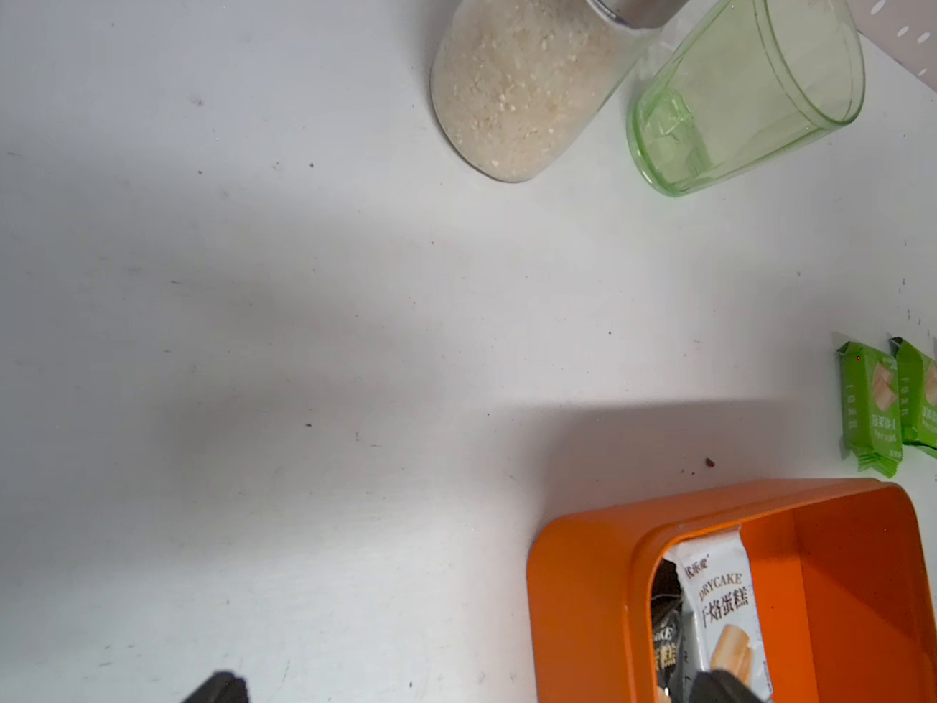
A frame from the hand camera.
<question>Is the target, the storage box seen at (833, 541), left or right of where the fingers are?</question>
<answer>right</answer>
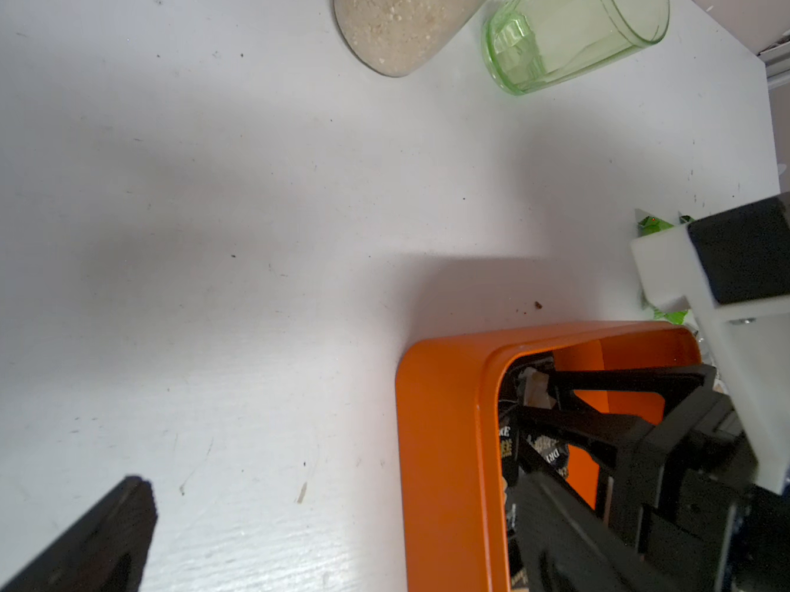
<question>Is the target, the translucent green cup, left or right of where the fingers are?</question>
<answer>right</answer>
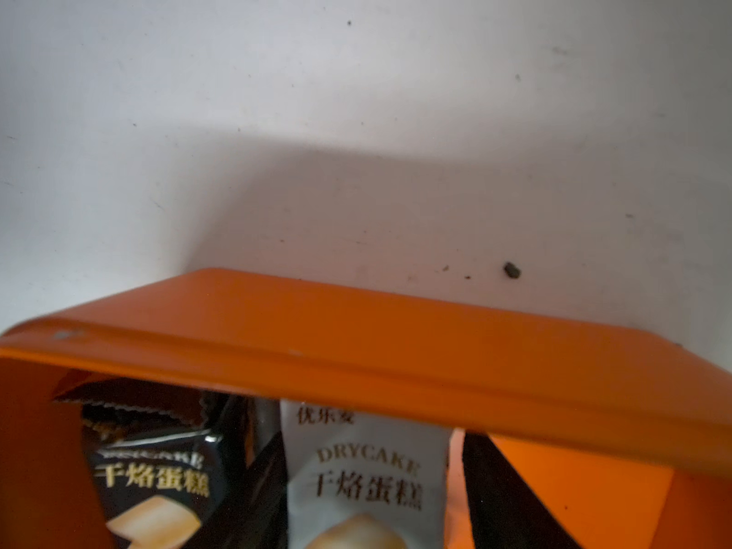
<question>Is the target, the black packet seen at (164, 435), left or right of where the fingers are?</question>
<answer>left</answer>
